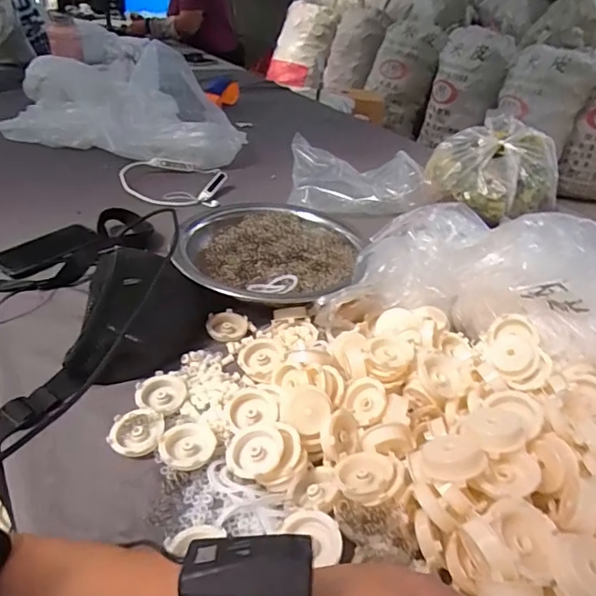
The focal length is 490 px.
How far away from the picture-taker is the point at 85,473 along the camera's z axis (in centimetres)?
47.5

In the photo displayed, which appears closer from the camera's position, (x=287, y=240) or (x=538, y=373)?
(x=538, y=373)

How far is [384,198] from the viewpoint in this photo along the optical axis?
102.8 cm

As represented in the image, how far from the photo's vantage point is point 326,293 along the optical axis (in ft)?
2.083

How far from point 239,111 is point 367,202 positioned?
0.998m

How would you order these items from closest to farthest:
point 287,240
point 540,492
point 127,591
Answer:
point 127,591
point 540,492
point 287,240

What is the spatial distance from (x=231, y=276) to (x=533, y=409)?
45.9 cm

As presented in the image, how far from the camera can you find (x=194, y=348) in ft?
2.076

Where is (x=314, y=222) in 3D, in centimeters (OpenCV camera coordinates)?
(2.9, -13.1, 86.0)

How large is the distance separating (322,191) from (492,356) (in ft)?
1.909

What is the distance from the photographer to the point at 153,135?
116.8 cm

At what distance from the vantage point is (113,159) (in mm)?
1202

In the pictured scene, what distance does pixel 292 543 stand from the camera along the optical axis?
265 mm

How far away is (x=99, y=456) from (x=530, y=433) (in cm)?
41.1

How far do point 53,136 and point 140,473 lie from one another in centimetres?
101.1

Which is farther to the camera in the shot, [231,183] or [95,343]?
[231,183]

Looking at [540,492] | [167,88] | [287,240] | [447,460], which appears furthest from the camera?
[167,88]

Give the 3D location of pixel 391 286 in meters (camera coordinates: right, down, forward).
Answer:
(0.127, -0.016, 0.667)

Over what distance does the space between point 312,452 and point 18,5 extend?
233.2 centimetres

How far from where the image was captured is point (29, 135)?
1.214 metres

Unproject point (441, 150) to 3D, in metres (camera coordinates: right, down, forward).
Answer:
(0.317, -0.324, 1.085)

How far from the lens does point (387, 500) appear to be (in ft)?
1.391

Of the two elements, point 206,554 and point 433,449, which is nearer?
point 206,554
